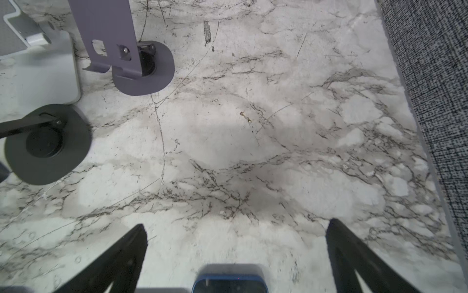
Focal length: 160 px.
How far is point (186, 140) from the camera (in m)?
0.199
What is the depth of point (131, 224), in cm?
17.0
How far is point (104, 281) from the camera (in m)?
0.059
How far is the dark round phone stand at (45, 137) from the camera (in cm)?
18.7
